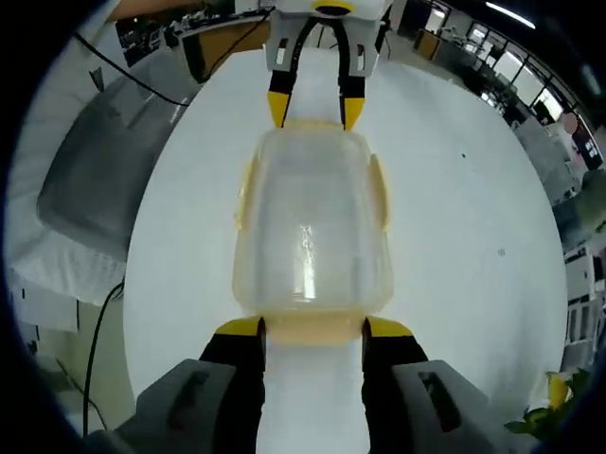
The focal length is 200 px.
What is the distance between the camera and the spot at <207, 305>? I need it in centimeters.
18.8
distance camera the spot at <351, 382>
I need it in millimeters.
167
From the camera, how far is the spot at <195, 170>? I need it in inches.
9.9
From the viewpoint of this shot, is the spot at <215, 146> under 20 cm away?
no
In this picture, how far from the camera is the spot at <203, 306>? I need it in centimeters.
18.7
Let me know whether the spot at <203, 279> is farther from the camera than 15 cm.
yes
